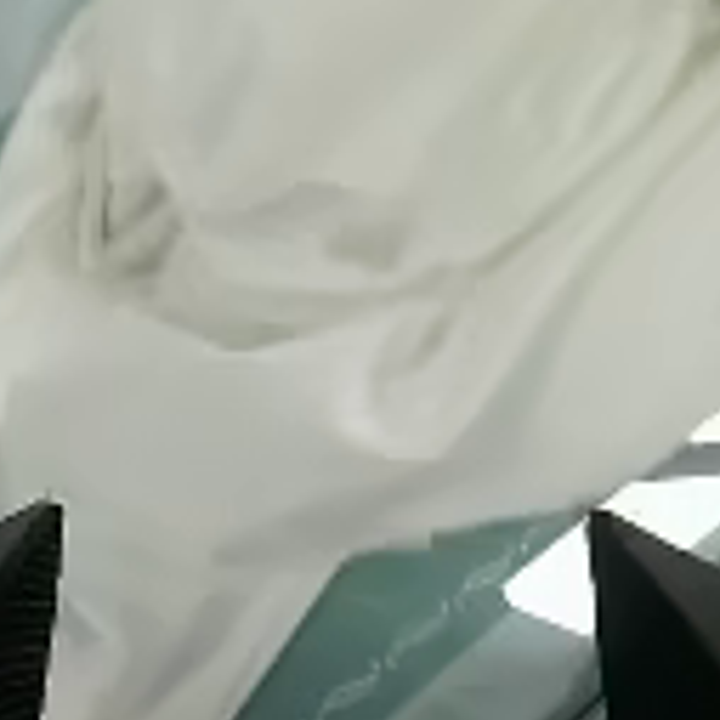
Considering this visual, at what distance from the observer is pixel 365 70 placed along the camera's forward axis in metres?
0.487

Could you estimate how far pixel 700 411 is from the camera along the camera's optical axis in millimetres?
548

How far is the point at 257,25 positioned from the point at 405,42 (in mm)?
58

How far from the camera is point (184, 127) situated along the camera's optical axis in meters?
0.463

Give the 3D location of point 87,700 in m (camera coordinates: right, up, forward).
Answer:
(-0.089, -0.112, 0.447)

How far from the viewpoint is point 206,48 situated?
464mm

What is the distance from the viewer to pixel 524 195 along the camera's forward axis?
0.515 meters

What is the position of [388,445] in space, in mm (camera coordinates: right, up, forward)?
(10, -31, 490)

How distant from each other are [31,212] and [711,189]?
0.892 feet

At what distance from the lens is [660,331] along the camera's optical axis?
539 mm

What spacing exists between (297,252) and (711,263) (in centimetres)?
17.7

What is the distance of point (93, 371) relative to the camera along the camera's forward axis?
448 millimetres

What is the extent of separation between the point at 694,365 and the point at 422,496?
0.431 ft

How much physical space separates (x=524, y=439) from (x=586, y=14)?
0.166 m

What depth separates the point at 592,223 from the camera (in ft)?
1.728

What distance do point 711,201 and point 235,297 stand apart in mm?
205

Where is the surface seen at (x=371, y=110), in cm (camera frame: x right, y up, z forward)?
(0.4, 9.0, 49.0)

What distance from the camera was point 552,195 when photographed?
0.519 m
